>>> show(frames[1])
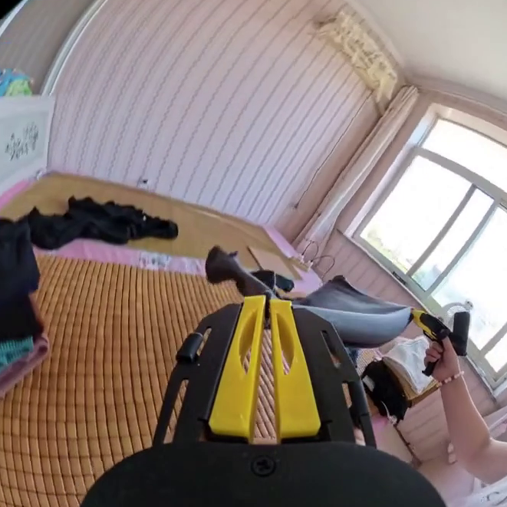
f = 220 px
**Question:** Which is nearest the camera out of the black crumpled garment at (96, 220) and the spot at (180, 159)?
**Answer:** The black crumpled garment at (96, 220).

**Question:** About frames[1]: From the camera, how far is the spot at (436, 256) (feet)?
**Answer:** ~6 feet.

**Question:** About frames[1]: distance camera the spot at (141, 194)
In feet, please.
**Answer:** ~5 feet.

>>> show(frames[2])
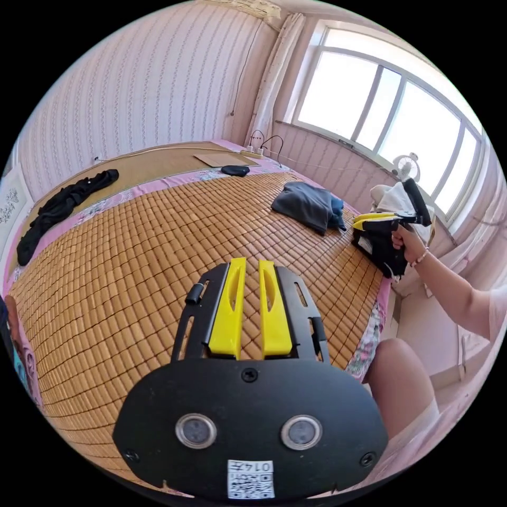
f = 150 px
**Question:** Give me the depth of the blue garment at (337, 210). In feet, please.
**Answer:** ~2 feet.

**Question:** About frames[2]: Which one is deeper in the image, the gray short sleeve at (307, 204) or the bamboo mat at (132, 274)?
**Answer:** The gray short sleeve.

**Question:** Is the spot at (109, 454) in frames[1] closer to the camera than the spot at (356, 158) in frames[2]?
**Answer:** Yes.

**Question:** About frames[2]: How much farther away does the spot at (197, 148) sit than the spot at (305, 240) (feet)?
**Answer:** ~2 feet.

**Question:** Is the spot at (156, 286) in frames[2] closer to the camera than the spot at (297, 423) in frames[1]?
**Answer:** No.

